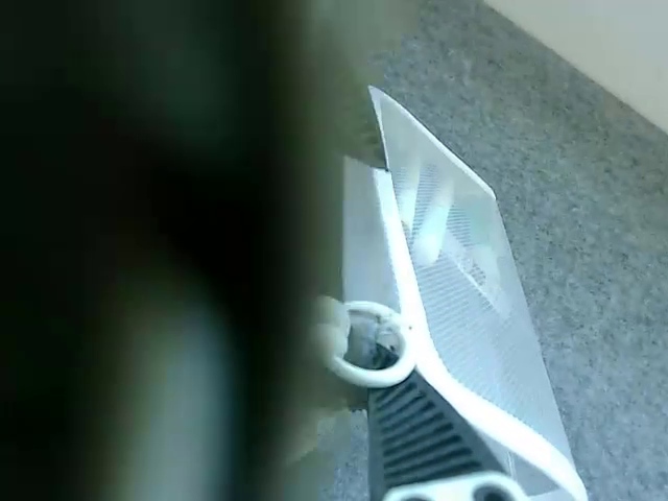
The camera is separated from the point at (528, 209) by 35.5 cm.
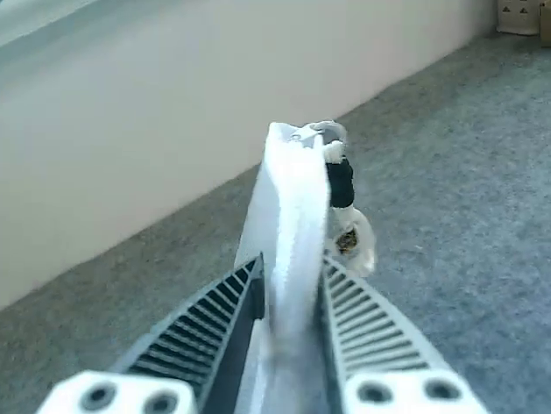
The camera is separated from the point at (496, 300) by 27.4 cm.
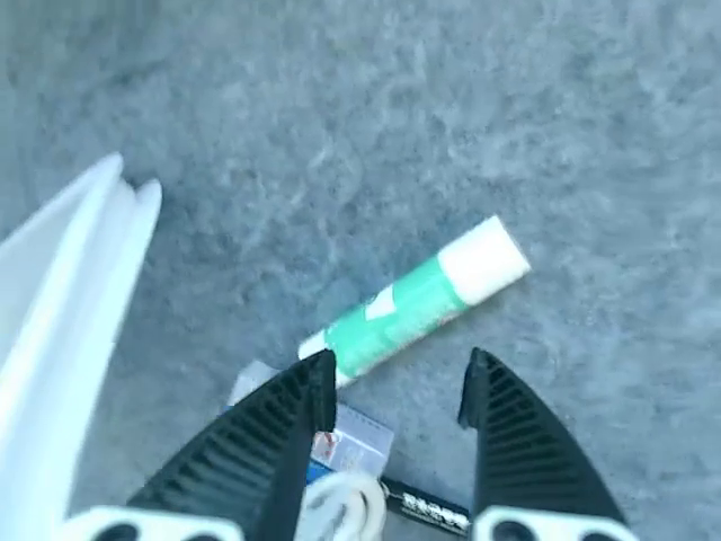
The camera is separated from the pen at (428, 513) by 18.9 cm.
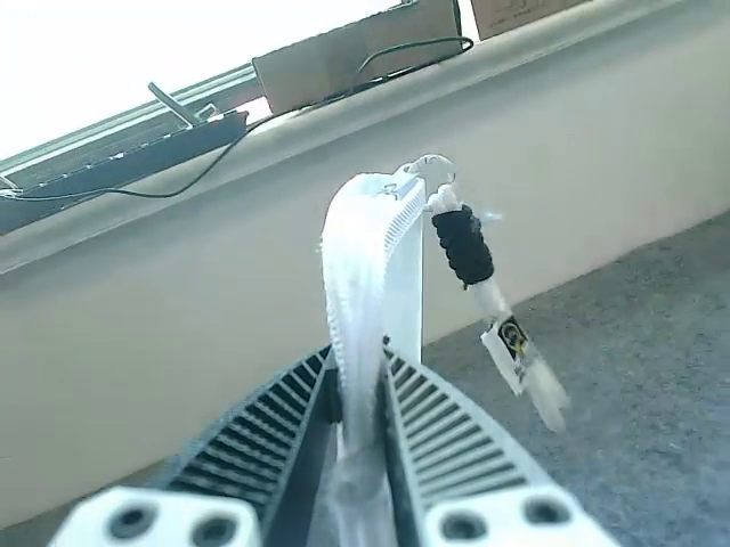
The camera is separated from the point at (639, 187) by 58.8 cm.
